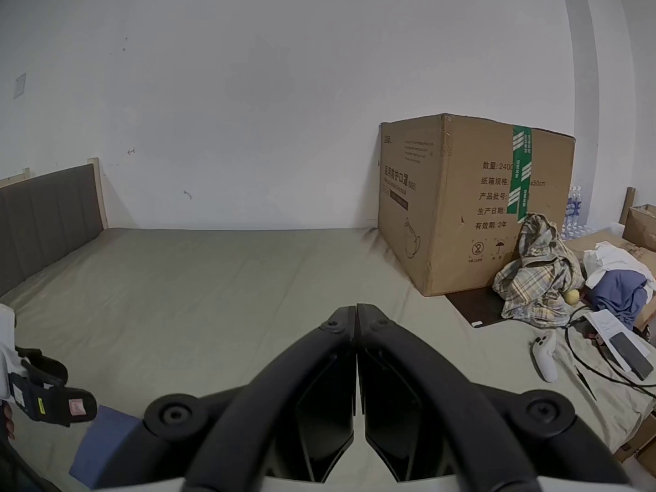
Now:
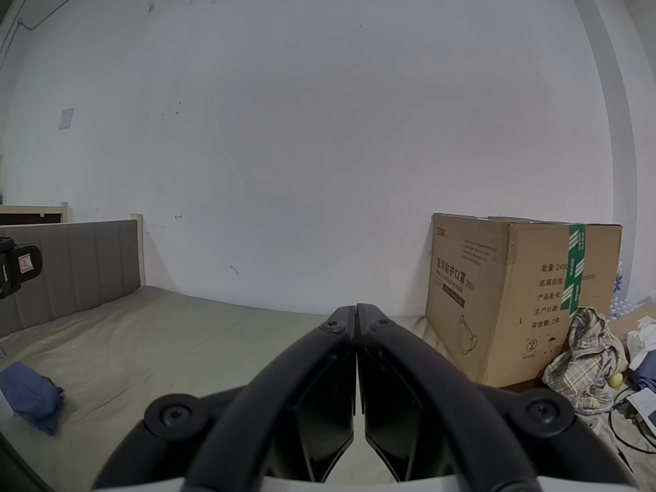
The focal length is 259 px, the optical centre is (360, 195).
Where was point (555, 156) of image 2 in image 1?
[512, 75]
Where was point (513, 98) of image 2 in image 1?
[468, 15]
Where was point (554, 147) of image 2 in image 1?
[510, 65]
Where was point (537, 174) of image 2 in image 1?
[491, 90]
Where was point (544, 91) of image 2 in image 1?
[502, 11]
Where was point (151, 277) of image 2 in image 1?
[112, 218]
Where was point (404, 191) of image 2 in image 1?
[350, 100]
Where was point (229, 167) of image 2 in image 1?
[175, 92]
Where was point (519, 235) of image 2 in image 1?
[454, 126]
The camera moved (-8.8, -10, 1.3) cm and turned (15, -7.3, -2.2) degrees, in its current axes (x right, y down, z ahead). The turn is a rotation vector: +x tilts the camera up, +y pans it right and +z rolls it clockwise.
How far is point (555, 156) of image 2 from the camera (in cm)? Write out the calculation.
Match in image 1: (512, 75)
Lens distortion: too large to triangulate
Estimated depth ≈ 121.7 cm
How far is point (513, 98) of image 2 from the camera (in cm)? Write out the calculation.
Match in image 1: (468, 15)
Lens distortion: too large to triangulate
Estimated depth ≈ 121.0 cm
